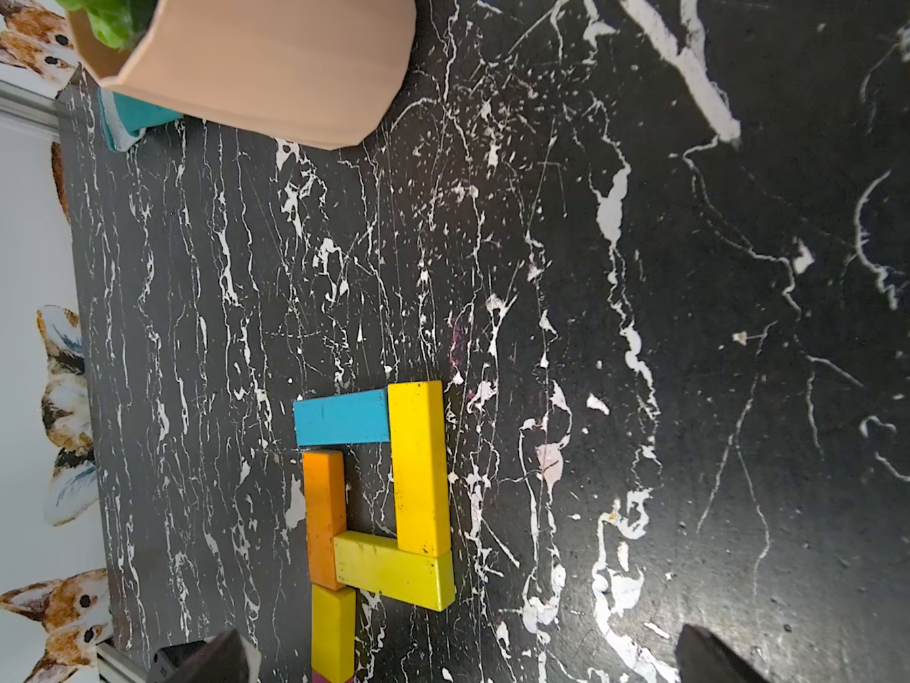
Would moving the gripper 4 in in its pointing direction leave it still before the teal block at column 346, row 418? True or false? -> true
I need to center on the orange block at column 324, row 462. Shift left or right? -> left
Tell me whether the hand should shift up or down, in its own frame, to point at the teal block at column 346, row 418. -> down
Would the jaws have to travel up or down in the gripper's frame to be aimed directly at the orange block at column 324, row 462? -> down
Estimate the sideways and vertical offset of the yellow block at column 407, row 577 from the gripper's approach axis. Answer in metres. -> left 0.036 m, down 0.112 m
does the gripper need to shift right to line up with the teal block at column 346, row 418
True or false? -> false
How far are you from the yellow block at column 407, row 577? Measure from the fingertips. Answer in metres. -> ~0.171 m
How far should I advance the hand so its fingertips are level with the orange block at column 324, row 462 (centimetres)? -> ~18.3 cm
